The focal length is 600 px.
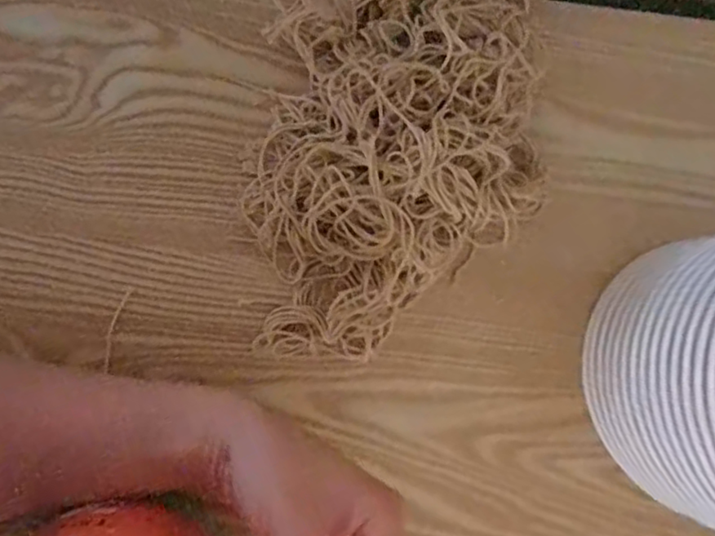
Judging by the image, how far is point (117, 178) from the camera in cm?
34.9

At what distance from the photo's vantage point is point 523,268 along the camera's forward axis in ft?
1.289

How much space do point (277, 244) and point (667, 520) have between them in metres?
0.274

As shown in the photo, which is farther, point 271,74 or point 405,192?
point 271,74

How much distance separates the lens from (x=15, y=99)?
1.104 feet

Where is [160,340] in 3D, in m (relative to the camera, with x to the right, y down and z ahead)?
(-0.119, 0.043, 0.348)

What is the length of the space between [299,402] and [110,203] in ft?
0.550

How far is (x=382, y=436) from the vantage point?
0.370 meters

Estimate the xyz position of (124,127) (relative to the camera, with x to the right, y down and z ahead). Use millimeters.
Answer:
(-147, -88, 350)

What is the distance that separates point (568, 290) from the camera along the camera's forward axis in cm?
39.8

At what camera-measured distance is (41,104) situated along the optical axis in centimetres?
33.9

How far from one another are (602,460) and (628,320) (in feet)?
0.274

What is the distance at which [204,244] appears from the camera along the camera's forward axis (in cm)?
35.6

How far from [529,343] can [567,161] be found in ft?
0.385

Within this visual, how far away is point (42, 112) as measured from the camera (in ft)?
1.115

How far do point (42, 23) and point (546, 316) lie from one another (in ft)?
1.204

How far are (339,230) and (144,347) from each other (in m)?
0.135

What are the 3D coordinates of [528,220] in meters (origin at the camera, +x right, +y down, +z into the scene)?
(0.103, -0.031, 0.393)

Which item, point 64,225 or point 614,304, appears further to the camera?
point 614,304

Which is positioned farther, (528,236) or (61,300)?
(528,236)

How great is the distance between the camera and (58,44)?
1.117 feet
